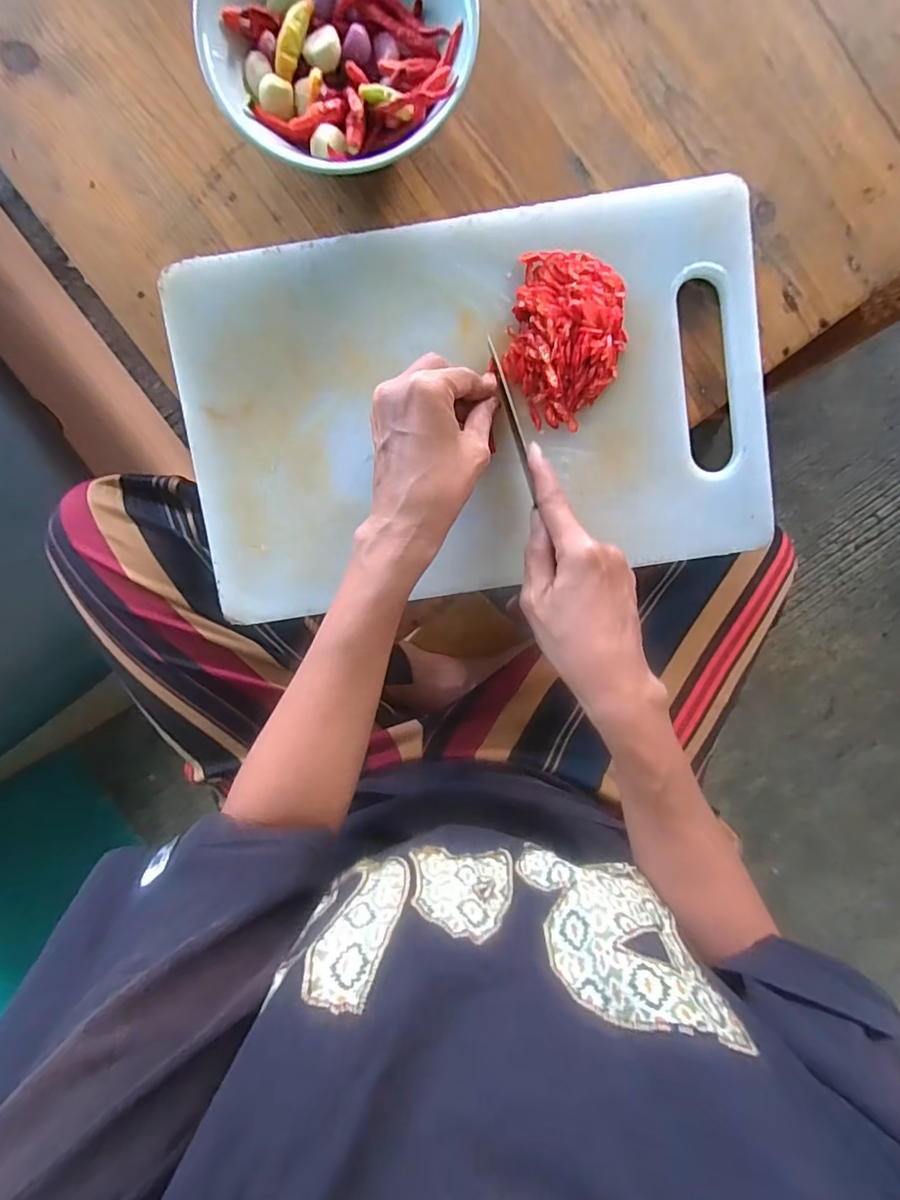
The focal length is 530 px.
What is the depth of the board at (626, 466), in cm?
36.3
